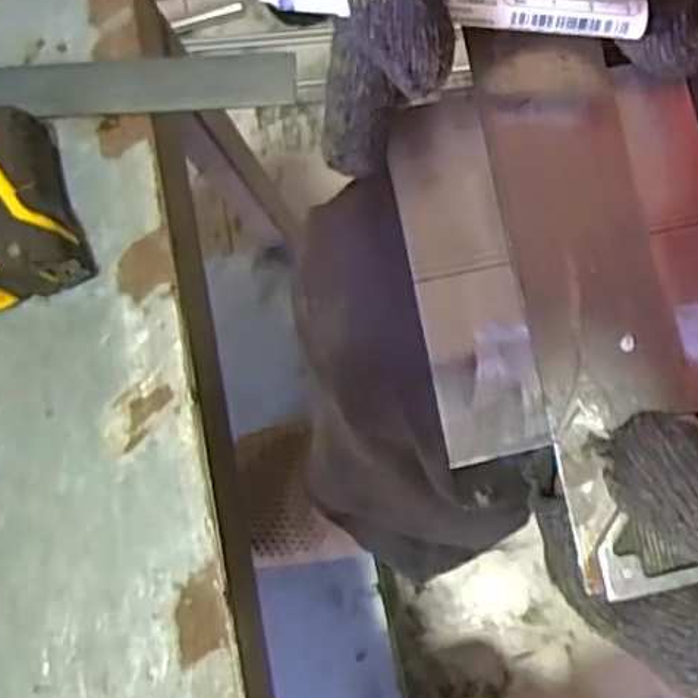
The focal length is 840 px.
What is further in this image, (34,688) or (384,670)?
(384,670)

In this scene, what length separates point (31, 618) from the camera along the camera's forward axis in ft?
1.107

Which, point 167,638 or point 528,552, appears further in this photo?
point 528,552

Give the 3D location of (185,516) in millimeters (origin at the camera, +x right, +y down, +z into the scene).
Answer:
(-60, 62, 334)

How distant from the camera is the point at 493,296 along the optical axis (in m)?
0.250

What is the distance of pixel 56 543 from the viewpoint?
340mm

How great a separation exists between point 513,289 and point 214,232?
725 millimetres

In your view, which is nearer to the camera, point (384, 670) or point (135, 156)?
point (135, 156)

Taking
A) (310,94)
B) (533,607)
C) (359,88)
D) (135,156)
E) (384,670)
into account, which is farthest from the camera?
(310,94)

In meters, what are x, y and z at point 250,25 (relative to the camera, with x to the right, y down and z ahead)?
(-0.115, -0.380, 0.985)

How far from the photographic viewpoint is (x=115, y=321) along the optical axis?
354 mm

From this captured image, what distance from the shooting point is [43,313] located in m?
0.359

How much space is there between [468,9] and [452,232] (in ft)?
0.218

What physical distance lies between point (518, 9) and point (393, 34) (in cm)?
4.0

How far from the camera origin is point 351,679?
69.7 cm

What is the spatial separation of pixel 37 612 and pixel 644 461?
0.233 m

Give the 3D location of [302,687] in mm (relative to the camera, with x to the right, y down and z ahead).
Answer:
(-33, 265, 704)

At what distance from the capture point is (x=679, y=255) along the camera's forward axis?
0.251 metres

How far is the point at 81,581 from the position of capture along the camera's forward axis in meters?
0.337

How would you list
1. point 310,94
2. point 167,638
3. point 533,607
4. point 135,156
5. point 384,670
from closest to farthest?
point 167,638
point 135,156
point 384,670
point 533,607
point 310,94

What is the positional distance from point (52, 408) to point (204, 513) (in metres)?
0.075

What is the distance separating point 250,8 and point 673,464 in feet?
2.966

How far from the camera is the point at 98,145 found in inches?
14.60
